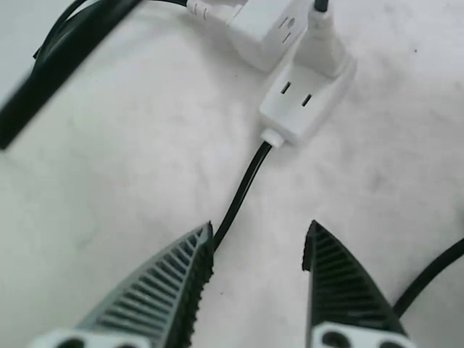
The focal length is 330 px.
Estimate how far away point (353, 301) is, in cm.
9.1
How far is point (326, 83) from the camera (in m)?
0.137
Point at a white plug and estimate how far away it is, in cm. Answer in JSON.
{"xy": [313, 83], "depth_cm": 13.9}
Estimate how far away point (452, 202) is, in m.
0.137
